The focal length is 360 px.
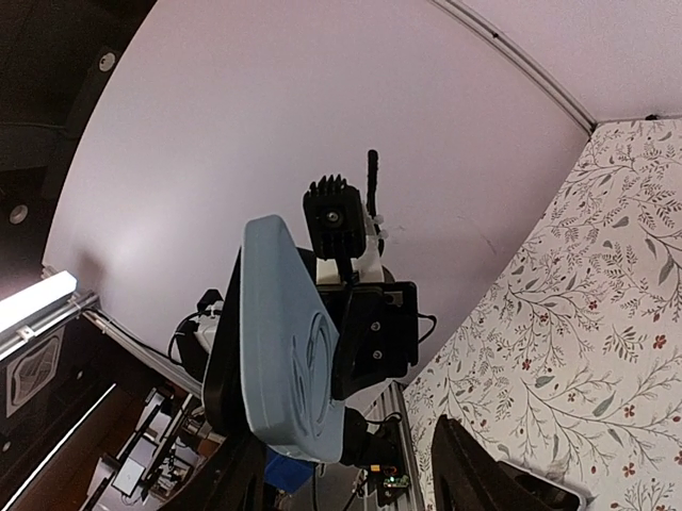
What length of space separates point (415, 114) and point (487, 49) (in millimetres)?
216

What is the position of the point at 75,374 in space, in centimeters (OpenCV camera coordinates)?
(-353.6, 158.6, 372.4)

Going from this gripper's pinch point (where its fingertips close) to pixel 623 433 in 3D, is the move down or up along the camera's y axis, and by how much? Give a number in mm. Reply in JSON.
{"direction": "down", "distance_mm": 125}

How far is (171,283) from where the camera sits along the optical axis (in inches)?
29.62

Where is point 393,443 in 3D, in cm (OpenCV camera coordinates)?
(9.4, 35.1, 60.8)

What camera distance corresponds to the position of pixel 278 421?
8.7 centimetres

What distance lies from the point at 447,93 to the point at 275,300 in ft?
2.196

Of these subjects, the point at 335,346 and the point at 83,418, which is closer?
the point at 335,346

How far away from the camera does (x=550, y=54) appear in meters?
0.539

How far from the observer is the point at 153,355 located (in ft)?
2.589

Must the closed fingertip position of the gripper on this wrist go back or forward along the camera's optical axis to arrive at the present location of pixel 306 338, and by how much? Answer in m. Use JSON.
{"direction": "forward", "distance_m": 0.037}

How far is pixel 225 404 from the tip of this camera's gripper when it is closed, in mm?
37

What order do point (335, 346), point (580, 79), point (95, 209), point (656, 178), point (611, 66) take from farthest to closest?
1. point (95, 209)
2. point (580, 79)
3. point (611, 66)
4. point (656, 178)
5. point (335, 346)

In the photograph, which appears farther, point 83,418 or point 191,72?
point 83,418

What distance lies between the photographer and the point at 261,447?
0.091 metres

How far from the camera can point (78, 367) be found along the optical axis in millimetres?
3736

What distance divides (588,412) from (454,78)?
2.019 feet

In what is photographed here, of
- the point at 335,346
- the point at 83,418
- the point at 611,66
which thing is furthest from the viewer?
the point at 83,418

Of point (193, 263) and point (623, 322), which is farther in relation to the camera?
point (193, 263)

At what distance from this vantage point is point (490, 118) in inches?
25.76

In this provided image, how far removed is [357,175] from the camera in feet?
2.256

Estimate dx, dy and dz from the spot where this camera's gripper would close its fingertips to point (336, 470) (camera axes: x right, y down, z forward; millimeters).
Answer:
(-17, 448, 649)

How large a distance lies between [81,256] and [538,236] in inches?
40.06

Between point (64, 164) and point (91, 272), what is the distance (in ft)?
7.296

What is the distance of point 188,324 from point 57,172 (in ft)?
8.950

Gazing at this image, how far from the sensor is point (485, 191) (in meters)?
0.692

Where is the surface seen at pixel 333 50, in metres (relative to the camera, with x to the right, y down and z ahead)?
(-0.019, -0.391, 0.625)
